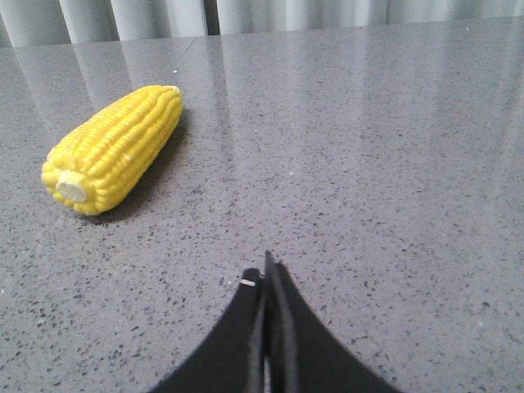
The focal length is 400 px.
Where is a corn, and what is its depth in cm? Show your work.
Position in the image: (99, 161)
Edge pixels: (92, 117), (143, 171)
Size in pixels = √((143 - 92)² + (171 - 117)²) = 74 px
Actual size ≈ 4.7 cm
Depth = focal length × actual size / size in pixels = 400 × 4.7 / 74 = 25.4 cm
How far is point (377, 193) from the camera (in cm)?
25.8
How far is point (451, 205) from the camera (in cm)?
24.2
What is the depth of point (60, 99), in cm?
45.9
